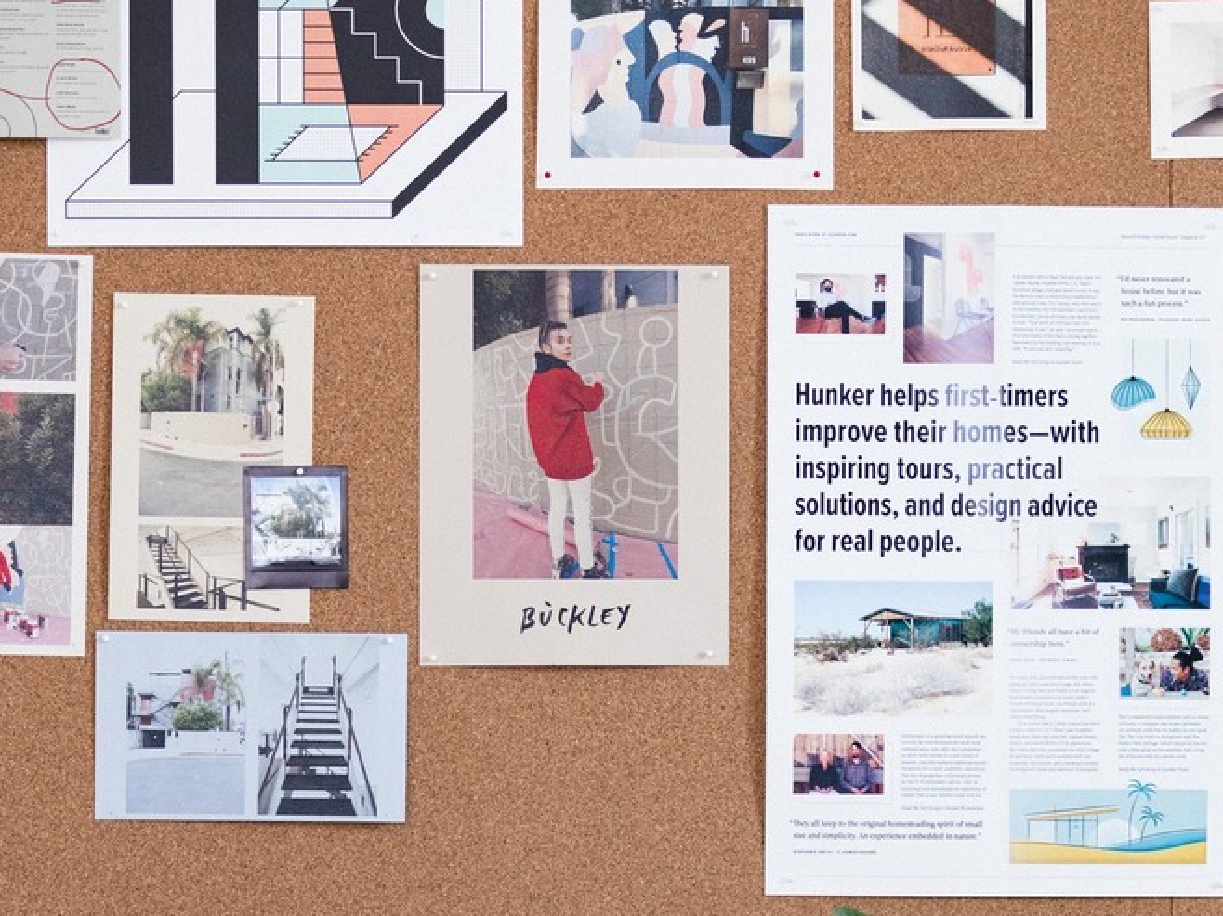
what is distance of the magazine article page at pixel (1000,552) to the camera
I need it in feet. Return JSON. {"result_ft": 6.7}
